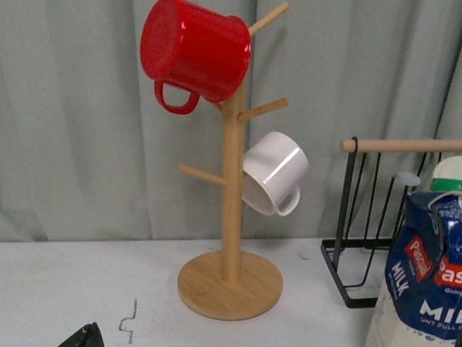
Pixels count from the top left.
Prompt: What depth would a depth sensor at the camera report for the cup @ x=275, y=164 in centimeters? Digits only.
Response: 45.6

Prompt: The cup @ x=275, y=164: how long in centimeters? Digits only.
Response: 9.1

